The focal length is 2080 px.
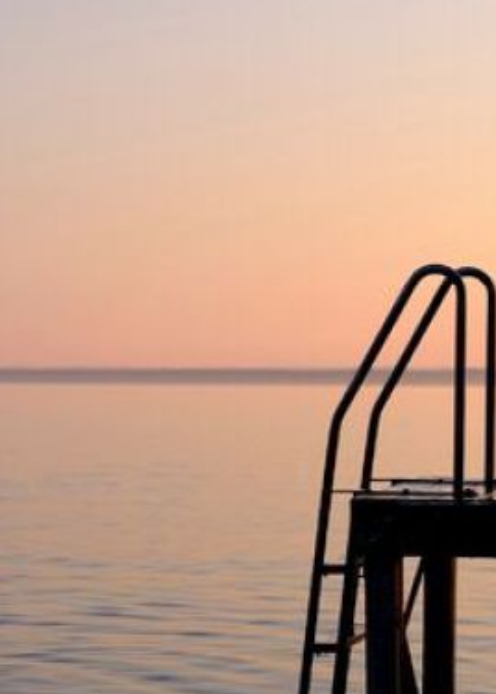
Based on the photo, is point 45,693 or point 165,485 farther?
point 165,485

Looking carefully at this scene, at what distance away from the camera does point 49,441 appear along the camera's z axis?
76.6 m

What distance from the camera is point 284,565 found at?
31.7 metres

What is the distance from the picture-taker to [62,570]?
30.4m

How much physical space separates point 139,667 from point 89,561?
36.5ft

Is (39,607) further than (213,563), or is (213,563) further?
(213,563)

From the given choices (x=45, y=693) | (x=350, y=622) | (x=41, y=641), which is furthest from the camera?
(x=41, y=641)

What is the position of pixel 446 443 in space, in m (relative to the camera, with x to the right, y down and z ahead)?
(6.70, 3.25, 70.23)

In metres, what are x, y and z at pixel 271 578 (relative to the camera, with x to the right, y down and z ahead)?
(0.34, 3.34, 29.91)

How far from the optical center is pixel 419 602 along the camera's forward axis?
32.5 meters

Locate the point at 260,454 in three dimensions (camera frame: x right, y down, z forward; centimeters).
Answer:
(39, 350, 6773)

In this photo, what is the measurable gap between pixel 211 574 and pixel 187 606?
153 inches

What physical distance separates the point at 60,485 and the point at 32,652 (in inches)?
1109

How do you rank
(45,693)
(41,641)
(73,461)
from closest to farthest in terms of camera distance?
(45,693), (41,641), (73,461)

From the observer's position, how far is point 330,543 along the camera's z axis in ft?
113

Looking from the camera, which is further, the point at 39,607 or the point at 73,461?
the point at 73,461

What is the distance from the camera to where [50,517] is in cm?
4012

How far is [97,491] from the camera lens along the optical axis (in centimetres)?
4768

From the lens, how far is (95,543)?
114 feet

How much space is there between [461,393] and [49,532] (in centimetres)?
2511

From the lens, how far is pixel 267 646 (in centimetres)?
2254

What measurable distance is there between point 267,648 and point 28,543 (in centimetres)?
1288

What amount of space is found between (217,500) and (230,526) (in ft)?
22.1
